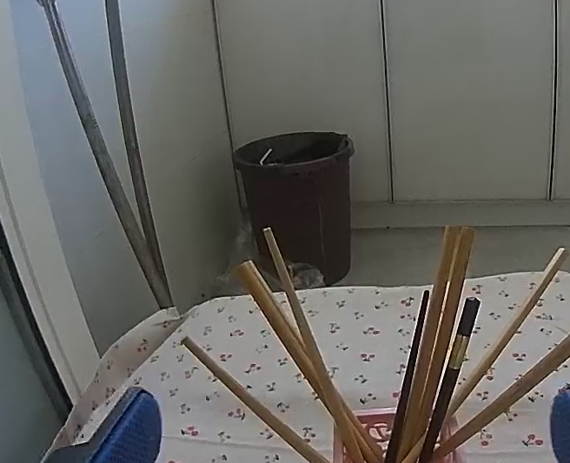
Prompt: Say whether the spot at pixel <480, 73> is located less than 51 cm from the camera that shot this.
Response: nope

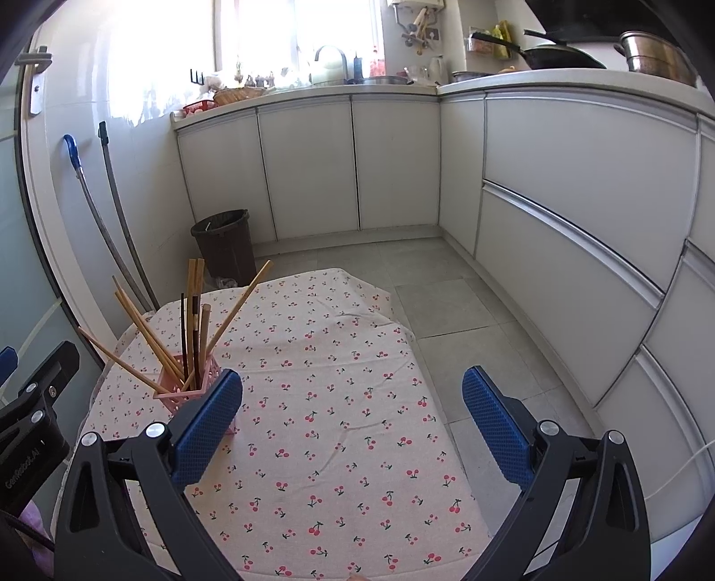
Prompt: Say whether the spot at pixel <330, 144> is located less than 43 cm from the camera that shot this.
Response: nope

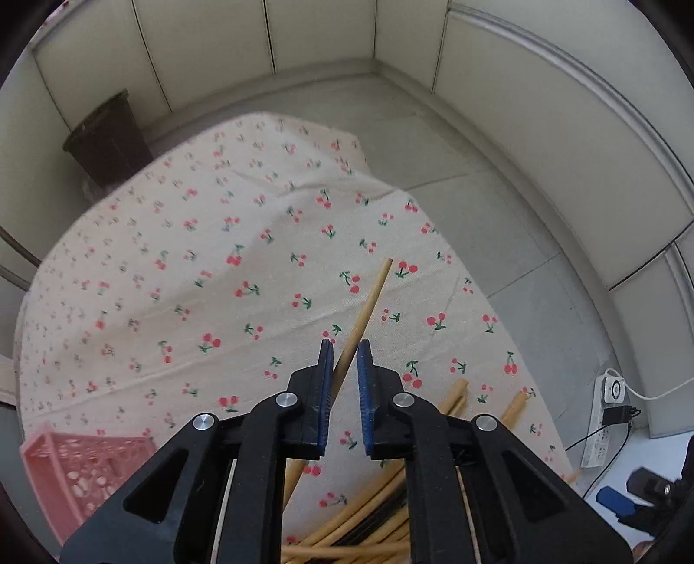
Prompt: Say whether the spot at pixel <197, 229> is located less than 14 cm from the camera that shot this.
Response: nope

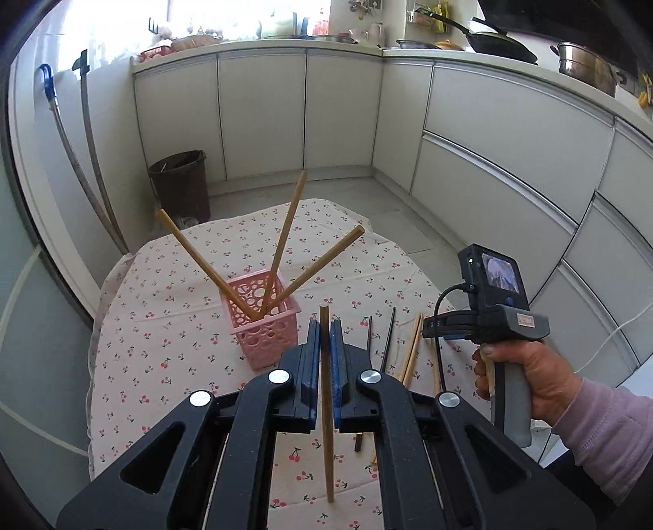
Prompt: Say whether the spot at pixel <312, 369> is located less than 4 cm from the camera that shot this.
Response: nope

